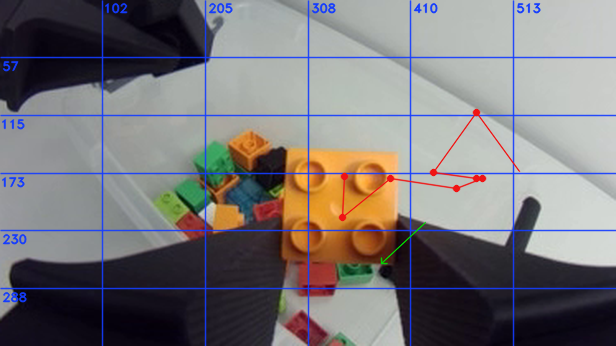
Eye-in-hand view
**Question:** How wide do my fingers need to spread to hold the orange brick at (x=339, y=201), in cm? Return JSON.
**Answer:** {"estimate_cm": 2.9}

